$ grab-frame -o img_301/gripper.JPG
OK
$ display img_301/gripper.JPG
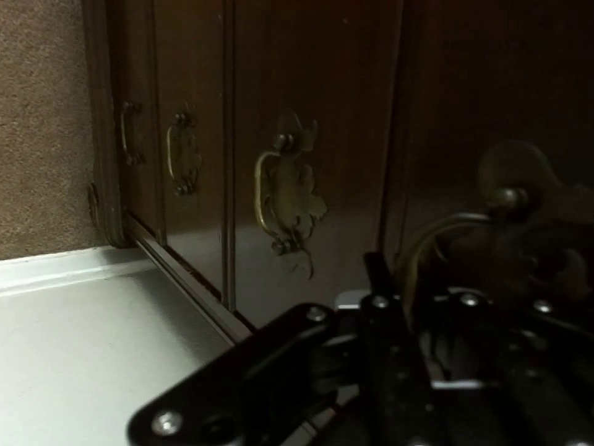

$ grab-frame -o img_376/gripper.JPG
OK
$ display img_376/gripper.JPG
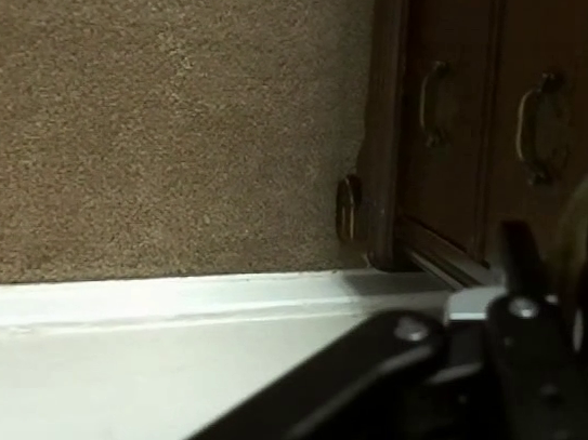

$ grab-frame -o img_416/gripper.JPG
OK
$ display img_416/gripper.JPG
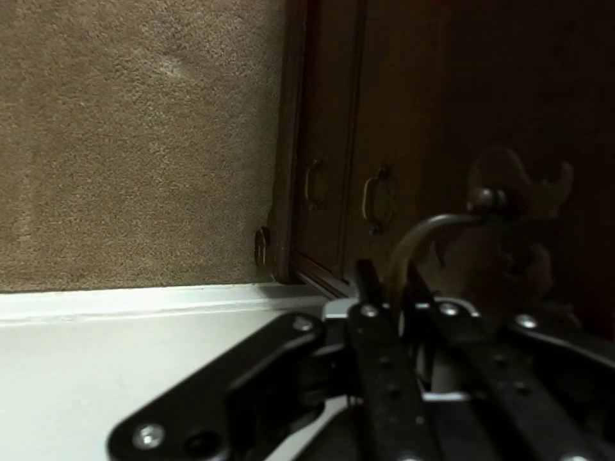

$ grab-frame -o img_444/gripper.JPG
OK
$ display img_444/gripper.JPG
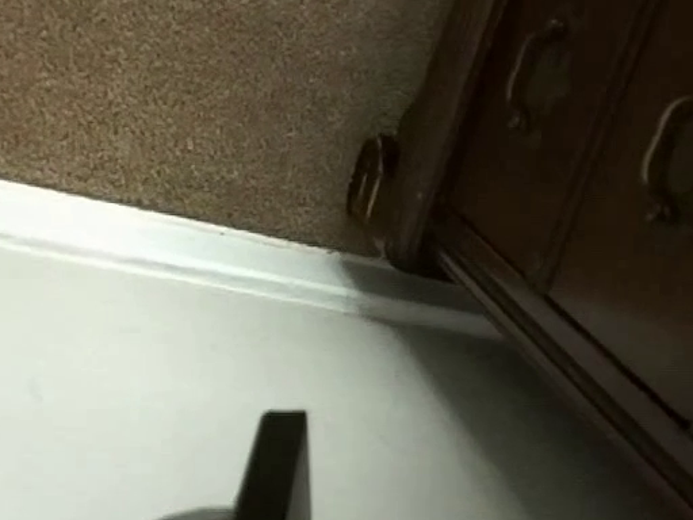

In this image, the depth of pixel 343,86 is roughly 79.5cm.
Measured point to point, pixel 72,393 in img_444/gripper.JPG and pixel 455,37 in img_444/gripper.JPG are 36.2cm apart.
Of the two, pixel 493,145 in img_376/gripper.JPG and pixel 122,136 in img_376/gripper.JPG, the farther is pixel 122,136 in img_376/gripper.JPG.
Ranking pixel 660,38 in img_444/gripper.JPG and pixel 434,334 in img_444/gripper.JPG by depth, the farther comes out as pixel 434,334 in img_444/gripper.JPG.
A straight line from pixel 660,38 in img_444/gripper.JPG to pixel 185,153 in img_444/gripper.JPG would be 39.4cm long.
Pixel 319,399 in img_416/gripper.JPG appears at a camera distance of 12.4cm.
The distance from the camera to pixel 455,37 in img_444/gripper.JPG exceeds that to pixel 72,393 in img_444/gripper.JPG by 16.5cm.
